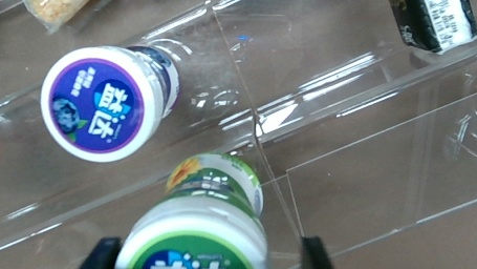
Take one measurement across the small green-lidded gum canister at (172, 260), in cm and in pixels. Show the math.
Physical span ≈ 5.1 cm
Edges: (115, 267), (267, 251)
Span in pixels = √((267 - 115)² + (267 - 251)²) = 153 px
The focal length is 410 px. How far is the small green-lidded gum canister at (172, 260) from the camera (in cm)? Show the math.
Depth = focal length · physical span / span in pixels = 410 · 5.1 / 153 = 13.7 cm
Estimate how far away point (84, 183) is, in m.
0.373
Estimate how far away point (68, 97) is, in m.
0.187
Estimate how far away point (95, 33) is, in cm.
35.0
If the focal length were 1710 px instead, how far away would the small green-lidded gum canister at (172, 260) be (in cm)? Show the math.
Depth = focal length · physical span / span in pixels = 1710 · 5.1 / 153 = 57.0 cm
